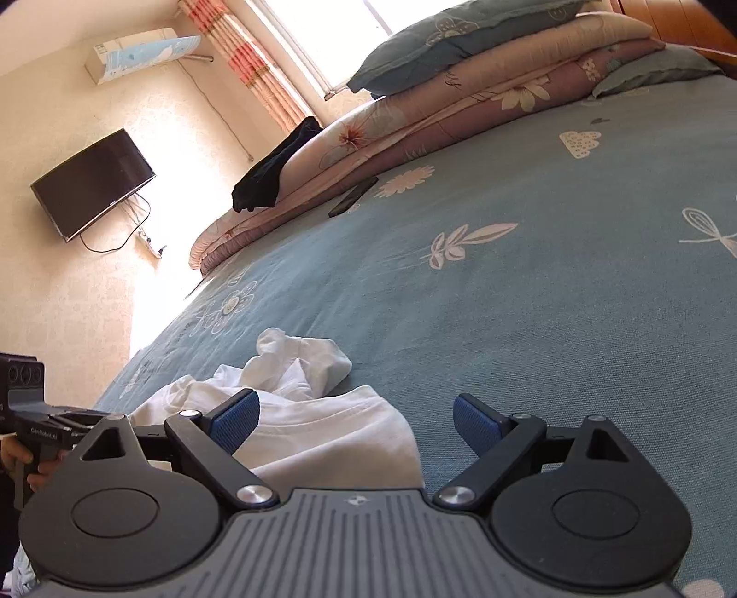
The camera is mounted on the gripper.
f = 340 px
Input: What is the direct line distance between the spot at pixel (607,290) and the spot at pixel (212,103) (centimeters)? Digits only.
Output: 303.3
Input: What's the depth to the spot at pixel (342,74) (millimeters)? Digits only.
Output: 2192
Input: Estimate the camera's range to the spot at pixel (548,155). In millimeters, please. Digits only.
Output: 428
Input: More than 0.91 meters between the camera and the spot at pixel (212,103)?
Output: yes
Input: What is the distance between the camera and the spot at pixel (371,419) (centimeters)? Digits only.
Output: 19.1
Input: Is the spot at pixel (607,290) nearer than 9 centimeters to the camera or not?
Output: no
